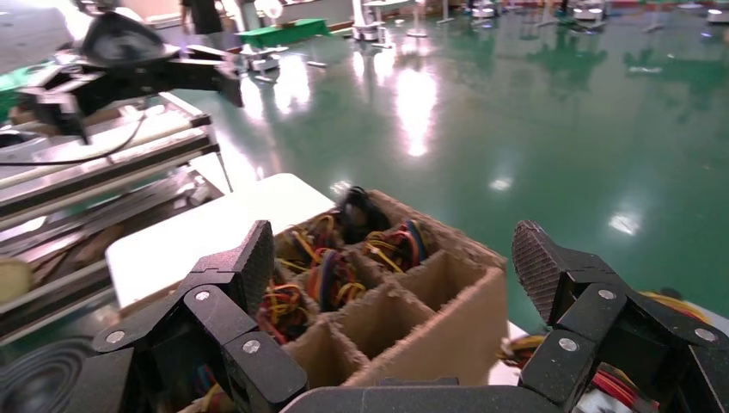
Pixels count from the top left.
depth from camera for the spot at (352, 189)
(a) 0.20 metres
(b) 0.58 metres
(c) 0.34 metres
Answer: b
Which lies at a shorter distance from the camera: the spot at (46, 142) or the spot at (444, 146)?
(a) the spot at (444, 146)
(b) the spot at (46, 142)
Answer: b
Work out how much farther the spot at (469, 144) lies from the camera than the spot at (646, 217) does.
(a) 1.74 metres
(b) 0.88 metres
Answer: b
